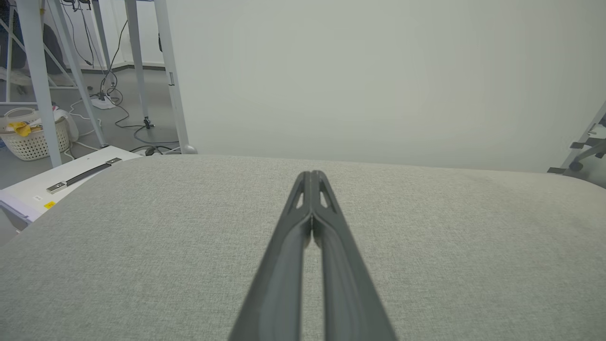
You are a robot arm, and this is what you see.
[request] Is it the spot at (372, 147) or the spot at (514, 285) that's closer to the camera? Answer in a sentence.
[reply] Between the spot at (372, 147) and the spot at (514, 285), the one more in the foreground is the spot at (514, 285).
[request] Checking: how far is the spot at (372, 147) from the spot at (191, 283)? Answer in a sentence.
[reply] The Euclidean distance from the spot at (372, 147) to the spot at (191, 283) measures 533 millimetres.
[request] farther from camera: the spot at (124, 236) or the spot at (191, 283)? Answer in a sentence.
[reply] Between the spot at (124, 236) and the spot at (191, 283), the one lying at greater depth is the spot at (124, 236).
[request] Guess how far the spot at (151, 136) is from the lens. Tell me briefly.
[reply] The camera depth at the spot at (151, 136) is 1135 millimetres.
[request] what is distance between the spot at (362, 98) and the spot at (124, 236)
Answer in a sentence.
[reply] The distance separating the spot at (362, 98) and the spot at (124, 236) is roughly 519 millimetres.
